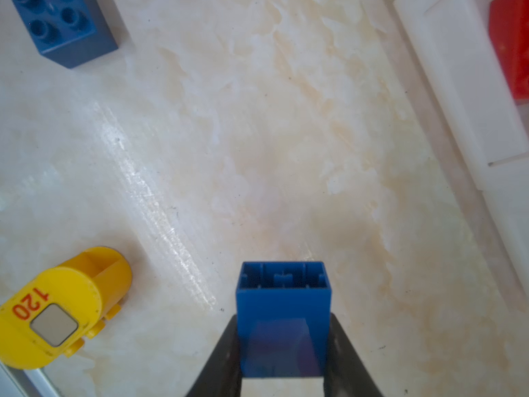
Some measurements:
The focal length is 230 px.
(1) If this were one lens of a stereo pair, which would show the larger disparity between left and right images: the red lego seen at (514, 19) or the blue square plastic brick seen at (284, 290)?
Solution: The blue square plastic brick.
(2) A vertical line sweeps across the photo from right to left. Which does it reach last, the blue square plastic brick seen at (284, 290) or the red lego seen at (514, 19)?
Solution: The blue square plastic brick.
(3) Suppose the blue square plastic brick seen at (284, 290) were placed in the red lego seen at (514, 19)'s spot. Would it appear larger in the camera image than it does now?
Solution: No.
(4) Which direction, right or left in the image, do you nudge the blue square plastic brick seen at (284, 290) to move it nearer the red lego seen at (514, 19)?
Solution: Right.
